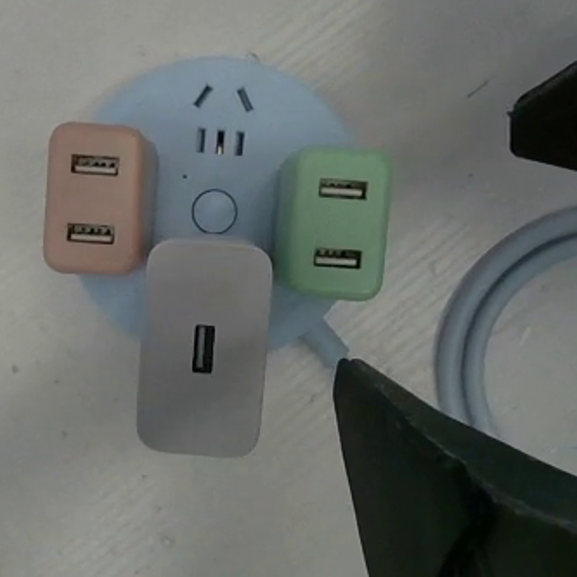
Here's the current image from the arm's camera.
- If the camera had to dodge the tan plug at [97, 196], which way should it dodge, right or left?
= right
- If the tan plug at [97, 196] is tapped gently on its right side as the camera sees it, so it shifts a bit, are the grey plug at [203, 349] and the tan plug at [97, 196] closer together or further apart afterwards?
= further apart
- For someone opposite the camera, to bring the green plug at [337, 224] closer to the grey plug at [203, 349], should I say move it to your right or left?
= right
- Scanning the image left to right, which of the round blue socket or the green plug at [337, 224] would the arm reach last?
= the green plug
- If the grey plug at [203, 349] were moved to exactly where the round blue socket is, would it look bigger in the photo?
= no
- If a depth image from this camera shows near things brighter, would the round blue socket appear darker than the grey plug at [203, 349]?
= yes
